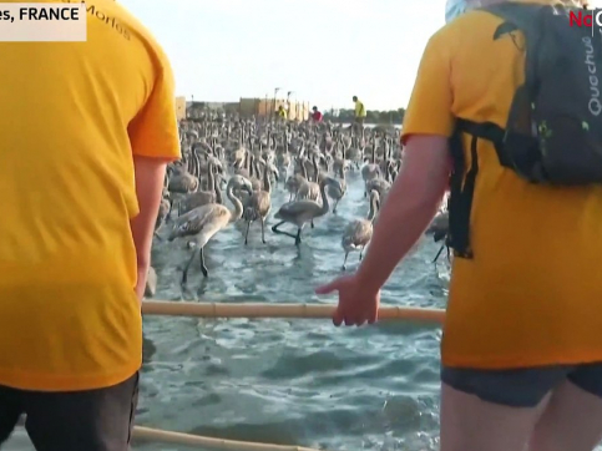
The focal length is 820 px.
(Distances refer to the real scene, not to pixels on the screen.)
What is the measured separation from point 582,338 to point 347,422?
381cm

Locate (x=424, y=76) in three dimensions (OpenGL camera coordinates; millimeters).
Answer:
(308, 372, -2061)

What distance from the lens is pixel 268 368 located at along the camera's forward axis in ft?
22.8

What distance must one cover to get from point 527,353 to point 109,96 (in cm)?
117

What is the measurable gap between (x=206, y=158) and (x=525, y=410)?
19506mm

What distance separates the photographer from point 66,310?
1.77 metres

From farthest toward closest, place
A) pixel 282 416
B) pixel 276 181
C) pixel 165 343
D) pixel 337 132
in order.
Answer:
pixel 337 132 → pixel 276 181 → pixel 165 343 → pixel 282 416

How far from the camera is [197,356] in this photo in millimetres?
7294

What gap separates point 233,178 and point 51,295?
637 inches

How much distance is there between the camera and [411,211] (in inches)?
82.3

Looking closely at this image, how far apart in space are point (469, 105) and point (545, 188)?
0.89 feet

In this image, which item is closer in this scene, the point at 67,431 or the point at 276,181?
the point at 67,431

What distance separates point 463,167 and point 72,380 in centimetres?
106

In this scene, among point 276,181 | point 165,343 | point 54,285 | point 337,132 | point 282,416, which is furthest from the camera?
point 337,132

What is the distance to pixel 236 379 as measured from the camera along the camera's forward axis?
6.65 metres

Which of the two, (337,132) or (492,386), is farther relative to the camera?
(337,132)

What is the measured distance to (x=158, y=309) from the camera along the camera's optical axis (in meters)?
3.24

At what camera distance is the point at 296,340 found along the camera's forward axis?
7.73 metres

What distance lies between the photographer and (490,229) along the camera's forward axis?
2.02 metres

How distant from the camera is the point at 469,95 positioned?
2010 millimetres

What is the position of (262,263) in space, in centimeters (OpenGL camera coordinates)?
(-59, -58, -1247)

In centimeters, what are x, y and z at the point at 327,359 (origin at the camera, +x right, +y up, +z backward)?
(23, -117, -721)

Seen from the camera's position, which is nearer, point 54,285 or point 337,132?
point 54,285
